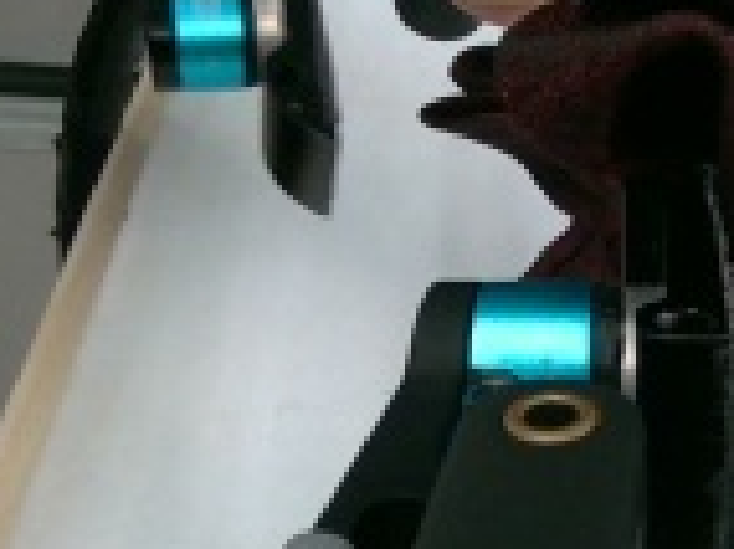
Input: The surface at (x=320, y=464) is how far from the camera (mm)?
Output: 313 millimetres, roughly.
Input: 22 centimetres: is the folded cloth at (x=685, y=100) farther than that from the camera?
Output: no
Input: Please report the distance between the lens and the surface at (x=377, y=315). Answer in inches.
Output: Somewhere near 13.9 inches.
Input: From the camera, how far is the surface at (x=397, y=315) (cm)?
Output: Its depth is about 35.3 centimetres.
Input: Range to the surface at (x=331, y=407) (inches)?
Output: Roughly 12.9 inches from the viewpoint.
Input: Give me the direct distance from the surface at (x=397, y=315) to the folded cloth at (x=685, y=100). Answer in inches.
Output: Approximately 9.5 inches.
